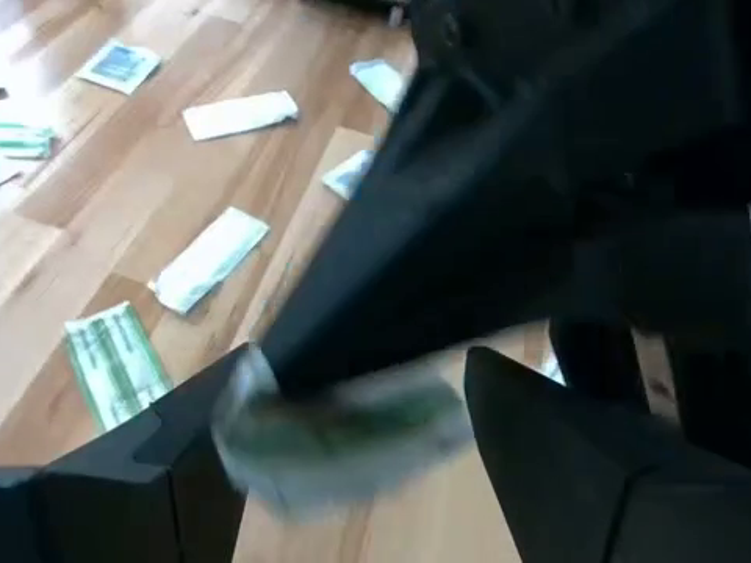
[INFO] left or right from the jaws to the white rectangular packet located at [121, 64]: left
[INFO] left or right from the jaws to the thin white packet located at [204, 265]: left
[INFO] left or right from the jaws to the green-striped packet located at [124, 380]: left
[INFO] end effector approach offset of the white rectangular packet located at [121, 64] (meters): 0.38
[INFO] the green-striped packet located at [124, 380] along-axis offset from the gripper tips (meters): 0.14
